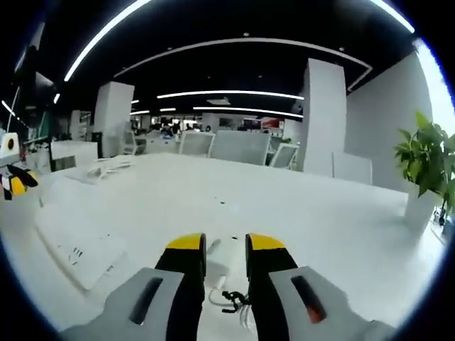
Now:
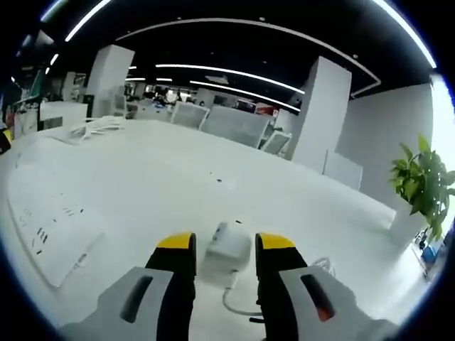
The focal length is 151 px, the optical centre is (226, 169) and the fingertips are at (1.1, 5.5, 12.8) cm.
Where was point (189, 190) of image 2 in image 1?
[196, 214]
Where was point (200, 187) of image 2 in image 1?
[206, 211]
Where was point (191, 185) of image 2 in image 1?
[198, 210]
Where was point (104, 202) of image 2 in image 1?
[125, 229]
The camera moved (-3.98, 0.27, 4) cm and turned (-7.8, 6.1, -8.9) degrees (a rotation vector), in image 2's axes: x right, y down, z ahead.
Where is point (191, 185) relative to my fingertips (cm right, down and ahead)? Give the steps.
Same point in image 1: (198, 210)
Lens distortion: too large to triangulate
Depth by eye ≈ 26.7 cm
Right of the camera = (x - centre x) × depth / focal length = (191 - 226) × 26.7 / 151 = -6.2 cm
Down from the camera = (y - centre y) × depth / focal length = (185 - 169) × 26.7 / 151 = 2.8 cm
From the fingertips = (right, down, depth) - fingertips = (-6.2, 2.8, 26.7) - (1.1, 5.5, 12.8) = (-7.3, -2.7, 13.9) cm
Between the fingers? no
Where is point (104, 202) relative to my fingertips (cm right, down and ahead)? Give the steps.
Same point in image 1: (125, 229)
Lens distortion: too large to triangulate
Depth by eye ≈ 14.4 cm
Right of the camera ≈ -15.8 cm
Down from the camera ≈ 4.3 cm
From the fingertips = (right, down, depth) - fingertips = (-15.8, 4.3, 14.4) - (1.1, 5.5, 12.8) = (-16.9, -1.2, 1.6) cm
Between the fingers? no
